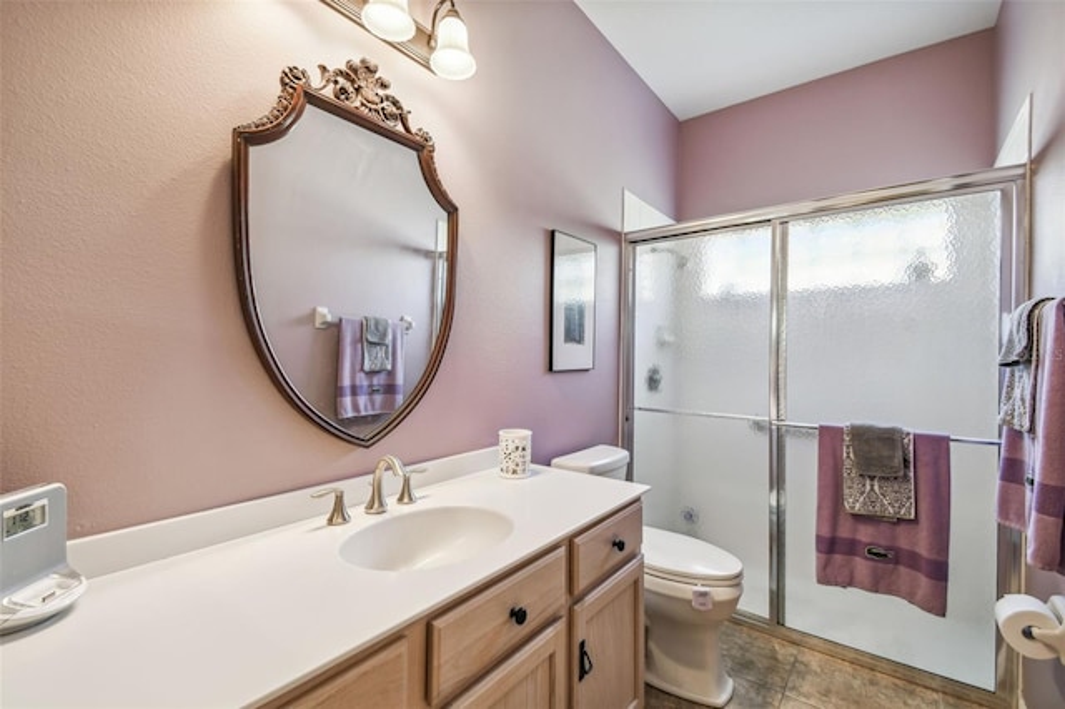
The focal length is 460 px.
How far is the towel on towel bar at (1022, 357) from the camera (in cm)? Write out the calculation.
Edges: (1032, 299), (1011, 428)
Physical span ≈ 35.7 cm
Span in pixels = sqrt((1032 - 1011)^2 + (428 - 299)^2) = 131 px
Distance = focal length * physical span / span in pixels = 460 * 35.7 / 131 = 125.4 cm
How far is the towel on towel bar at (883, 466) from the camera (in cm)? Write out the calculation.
Edges: (880, 426), (880, 519)
Physical span ≈ 35.2 cm
Span in pixels = 519 - 426 = 93 px
Distance = focal length * physical span / span in pixels = 460 * 35.2 / 93 = 174.1 cm
